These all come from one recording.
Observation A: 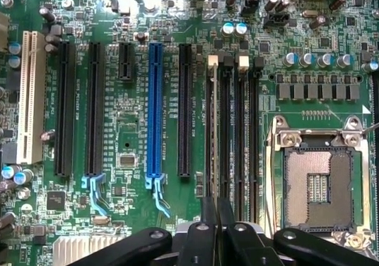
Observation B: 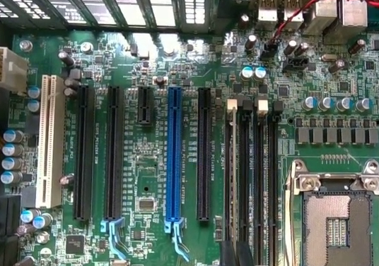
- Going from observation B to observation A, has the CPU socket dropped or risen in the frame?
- risen
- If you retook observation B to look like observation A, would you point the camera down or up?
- down
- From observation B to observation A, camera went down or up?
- down
